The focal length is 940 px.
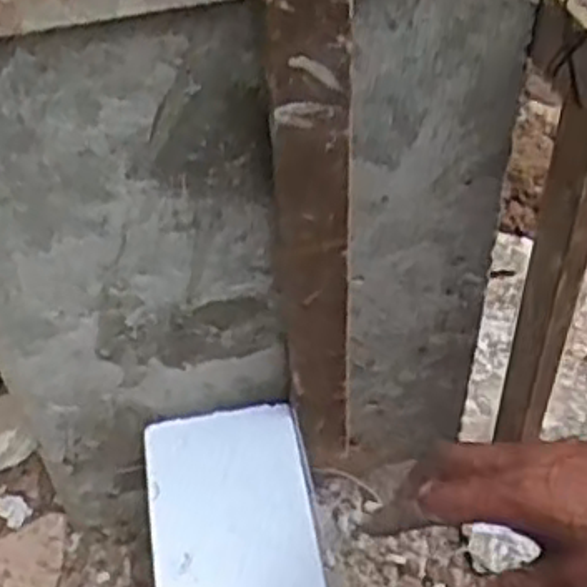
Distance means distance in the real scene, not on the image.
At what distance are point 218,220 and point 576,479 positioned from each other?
22.8 cm

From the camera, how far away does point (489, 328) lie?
869 mm

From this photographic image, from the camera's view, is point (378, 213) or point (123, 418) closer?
point (378, 213)

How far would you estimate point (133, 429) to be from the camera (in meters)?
0.662

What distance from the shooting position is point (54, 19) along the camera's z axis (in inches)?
15.43

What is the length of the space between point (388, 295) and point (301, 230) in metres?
0.123

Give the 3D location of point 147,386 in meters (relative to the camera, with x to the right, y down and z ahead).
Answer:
(-0.097, 0.062, 0.627)

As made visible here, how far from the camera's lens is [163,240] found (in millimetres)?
525

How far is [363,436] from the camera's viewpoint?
727 mm

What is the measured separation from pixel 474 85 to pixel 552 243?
115 millimetres

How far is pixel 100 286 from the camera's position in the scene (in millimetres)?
544

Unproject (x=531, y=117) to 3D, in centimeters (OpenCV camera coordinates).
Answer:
(26.9, -20.0, 106.7)

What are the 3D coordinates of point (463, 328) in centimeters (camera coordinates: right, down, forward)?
(11.7, 2.4, 65.2)

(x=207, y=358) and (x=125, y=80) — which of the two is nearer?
(x=125, y=80)

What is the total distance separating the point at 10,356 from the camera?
0.578 meters

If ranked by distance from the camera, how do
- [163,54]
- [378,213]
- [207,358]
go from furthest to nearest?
[207,358]
[378,213]
[163,54]

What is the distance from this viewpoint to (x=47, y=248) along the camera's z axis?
50.9 centimetres

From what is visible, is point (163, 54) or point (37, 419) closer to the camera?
point (163, 54)

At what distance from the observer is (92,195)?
0.485 metres

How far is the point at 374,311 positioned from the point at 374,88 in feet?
0.588

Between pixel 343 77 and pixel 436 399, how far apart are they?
356 mm

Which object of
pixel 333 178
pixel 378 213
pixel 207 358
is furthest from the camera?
pixel 207 358

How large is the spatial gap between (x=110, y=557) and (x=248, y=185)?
1.245ft
